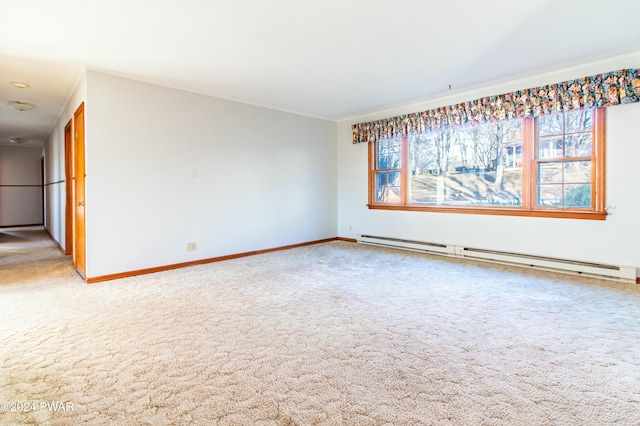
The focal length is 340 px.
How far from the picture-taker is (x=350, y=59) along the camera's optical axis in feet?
12.0

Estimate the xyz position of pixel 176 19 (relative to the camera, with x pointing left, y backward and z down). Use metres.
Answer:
(1.17, -2.76, -1.58)

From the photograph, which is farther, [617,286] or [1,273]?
[1,273]

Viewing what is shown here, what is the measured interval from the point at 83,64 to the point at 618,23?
5.22 meters

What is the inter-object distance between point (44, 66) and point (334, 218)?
4.89m

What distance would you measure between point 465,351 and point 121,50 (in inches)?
157

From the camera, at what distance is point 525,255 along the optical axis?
4488 mm

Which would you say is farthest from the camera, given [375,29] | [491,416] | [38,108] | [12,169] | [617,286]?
[12,169]

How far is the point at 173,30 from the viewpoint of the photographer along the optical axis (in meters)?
2.94

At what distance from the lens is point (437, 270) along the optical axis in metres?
4.35

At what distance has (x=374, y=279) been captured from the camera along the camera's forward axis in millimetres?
3965

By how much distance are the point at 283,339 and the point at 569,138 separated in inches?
163

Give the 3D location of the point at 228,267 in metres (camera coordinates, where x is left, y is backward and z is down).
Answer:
(1.25, -4.61, 0.74)

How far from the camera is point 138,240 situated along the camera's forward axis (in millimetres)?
4227

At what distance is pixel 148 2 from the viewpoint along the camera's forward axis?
2.52 metres

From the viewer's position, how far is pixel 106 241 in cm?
397

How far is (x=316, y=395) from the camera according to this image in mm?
1743

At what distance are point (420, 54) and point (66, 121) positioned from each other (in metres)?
5.22

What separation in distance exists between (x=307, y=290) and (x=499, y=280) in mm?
2198

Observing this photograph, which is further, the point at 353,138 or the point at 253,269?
the point at 353,138

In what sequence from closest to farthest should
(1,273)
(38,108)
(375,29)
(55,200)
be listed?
(375,29), (1,273), (38,108), (55,200)

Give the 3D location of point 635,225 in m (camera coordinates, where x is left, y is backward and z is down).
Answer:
(-3.46, -3.71, 0.14)

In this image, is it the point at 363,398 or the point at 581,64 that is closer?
the point at 363,398
